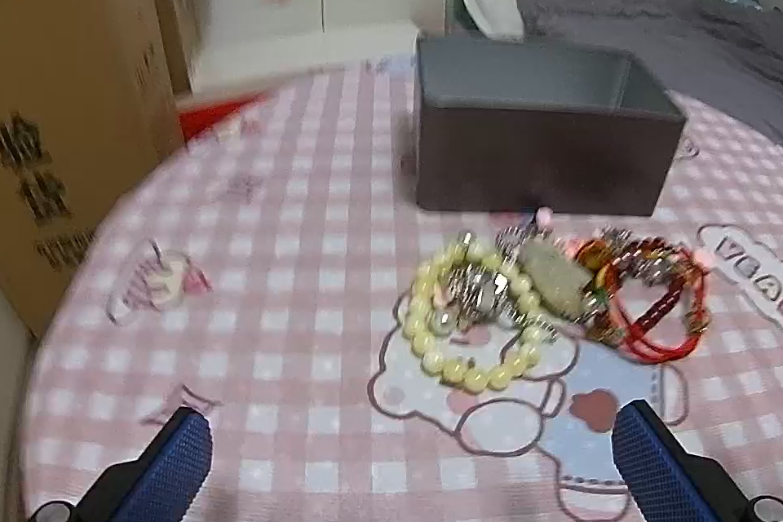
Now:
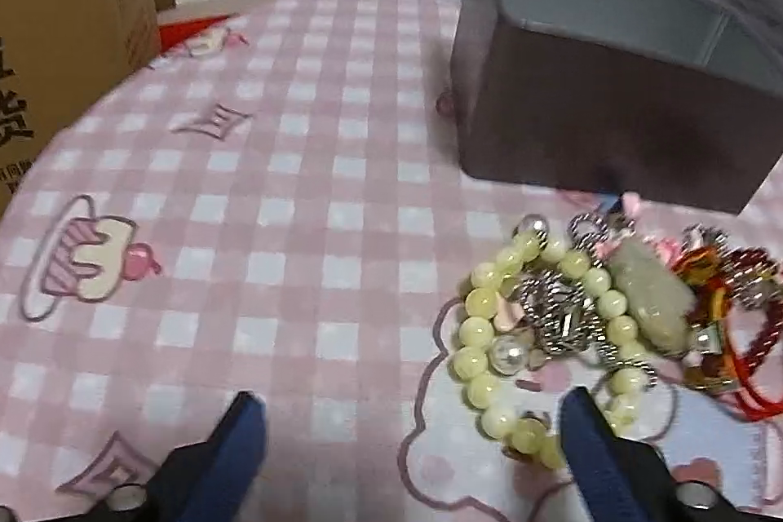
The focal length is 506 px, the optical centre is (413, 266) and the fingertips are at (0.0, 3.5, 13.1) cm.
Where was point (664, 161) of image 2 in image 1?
[582, 184]
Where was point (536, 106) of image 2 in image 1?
[459, 155]
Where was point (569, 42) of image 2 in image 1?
[480, 111]
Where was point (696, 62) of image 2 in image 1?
[607, 105]
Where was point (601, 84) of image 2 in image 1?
[516, 136]
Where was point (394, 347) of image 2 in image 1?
[367, 322]
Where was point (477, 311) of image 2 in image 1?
[418, 294]
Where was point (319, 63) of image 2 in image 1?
[314, 140]
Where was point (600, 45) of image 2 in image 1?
[507, 109]
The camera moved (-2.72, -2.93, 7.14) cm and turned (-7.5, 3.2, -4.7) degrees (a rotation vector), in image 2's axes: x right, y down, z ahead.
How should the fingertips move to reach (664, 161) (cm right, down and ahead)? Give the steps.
Match in image 1: (582, 184)
Lens distortion: too large to triangulate
Estimated depth ≈ 17.8 cm
Right of the camera ≈ 9.8 cm
Down from the camera ≈ -4.1 cm
Offset = (right, down, depth) - fingertips = (9.8, -4.1, 17.8) - (0.0, 3.5, 13.1) = (9.8, -7.6, 4.7) cm
Is that point where the fingertips would close? no
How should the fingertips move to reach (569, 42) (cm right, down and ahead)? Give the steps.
Match in image 1: (480, 111)
Lens distortion: too large to triangulate
Estimated depth ≈ 14.0 cm
Right of the camera ≈ 4.8 cm
Down from the camera ≈ -6.9 cm
Offset = (right, down, depth) - fingertips = (4.8, -6.9, 14.0) - (0.0, 3.5, 13.1) = (4.8, -10.4, 0.9) cm
Is that point where the fingertips would close? no
